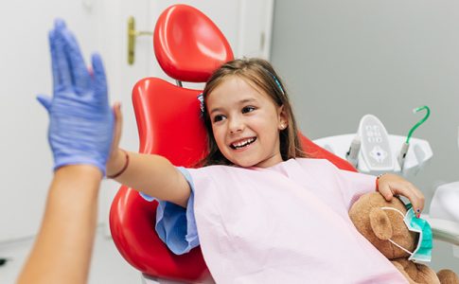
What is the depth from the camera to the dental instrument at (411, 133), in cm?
132.9
